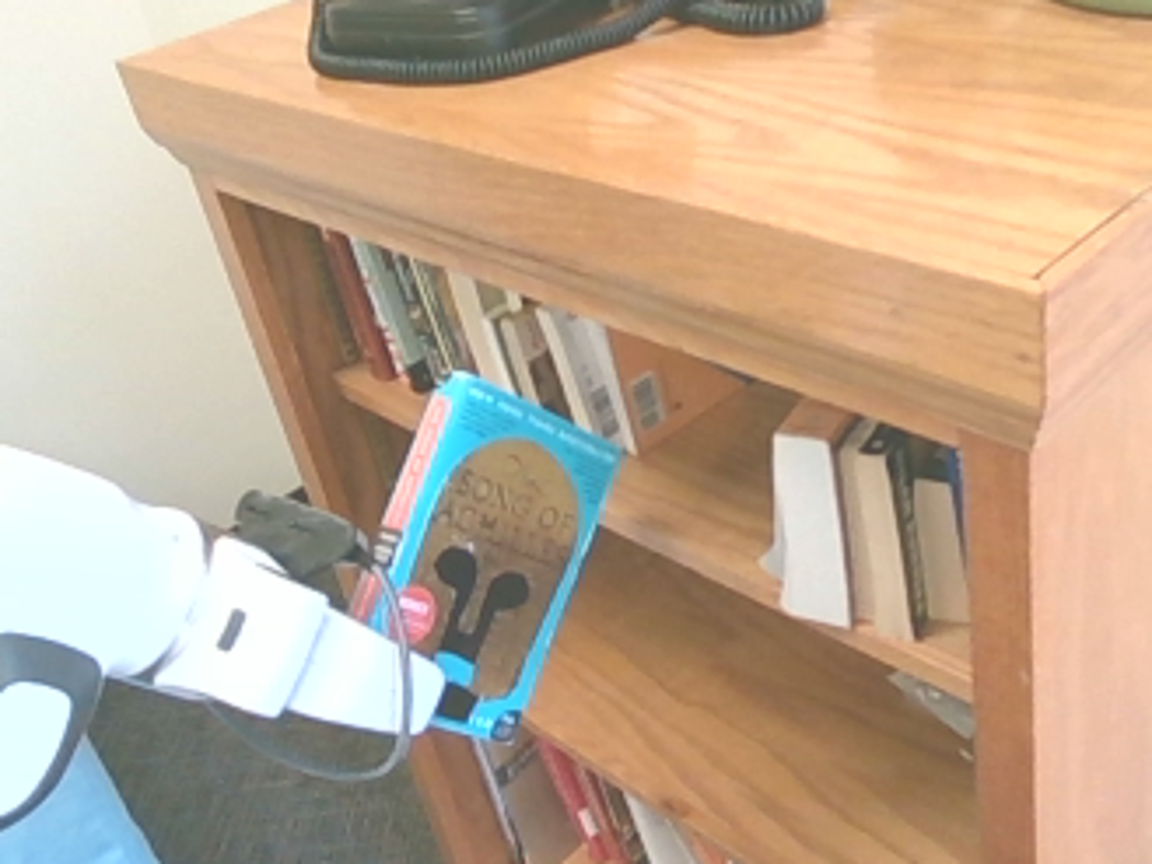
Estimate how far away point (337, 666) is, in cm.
66.1
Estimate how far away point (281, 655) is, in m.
0.64
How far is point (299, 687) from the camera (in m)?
0.66
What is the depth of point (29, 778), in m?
0.61
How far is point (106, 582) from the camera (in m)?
0.62
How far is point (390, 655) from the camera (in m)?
0.68
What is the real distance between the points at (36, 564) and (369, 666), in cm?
15.8
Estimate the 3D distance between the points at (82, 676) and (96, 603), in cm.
3.3
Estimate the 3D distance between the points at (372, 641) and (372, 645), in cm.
0.2
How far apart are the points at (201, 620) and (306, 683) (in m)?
0.06
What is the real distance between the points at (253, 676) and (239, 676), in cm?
0.8
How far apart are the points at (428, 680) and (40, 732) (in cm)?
17.9
